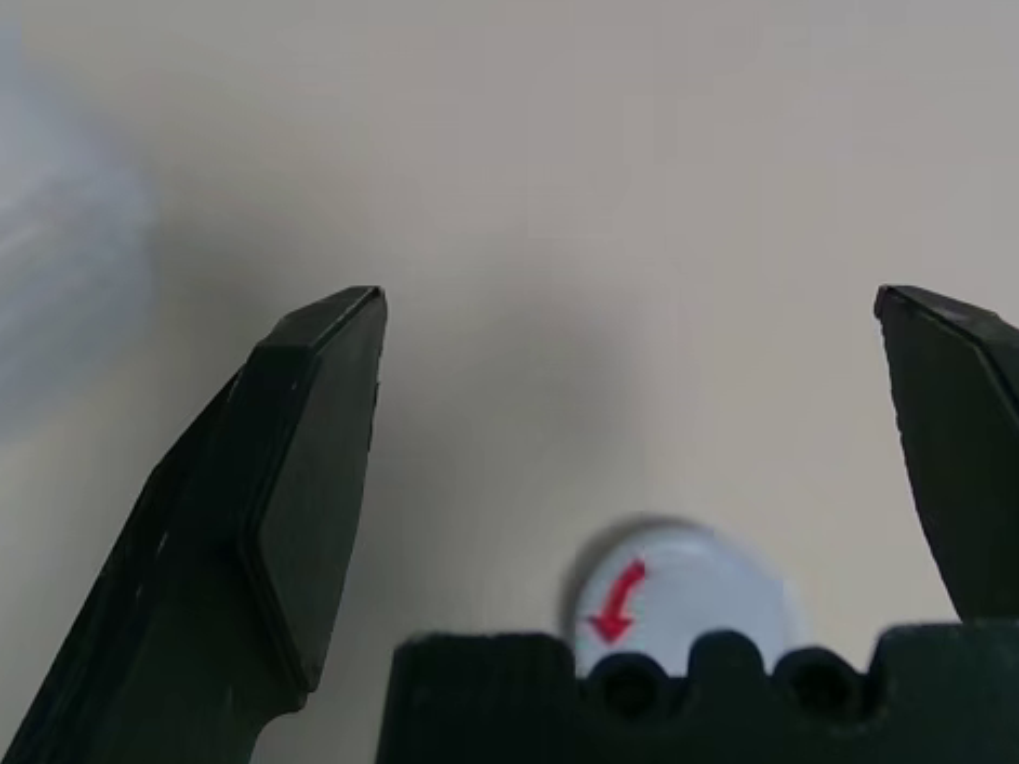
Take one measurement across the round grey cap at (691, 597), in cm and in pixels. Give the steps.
Physical size ≈ 5.0 cm
Edge pixels: (565, 597), (790, 597)
Apparent size = 790 - 565 = 225 px
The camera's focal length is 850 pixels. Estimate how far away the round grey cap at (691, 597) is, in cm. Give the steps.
Depth = focal length · physical size / apparent size = 850 · 5.0 / 225 = 18.9 cm
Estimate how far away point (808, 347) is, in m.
0.223
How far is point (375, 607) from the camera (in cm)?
17.6
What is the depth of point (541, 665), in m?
0.062
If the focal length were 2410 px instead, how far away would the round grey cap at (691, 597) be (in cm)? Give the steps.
Depth = focal length · physical size / apparent size = 2410 · 5.0 / 225 = 53.6 cm
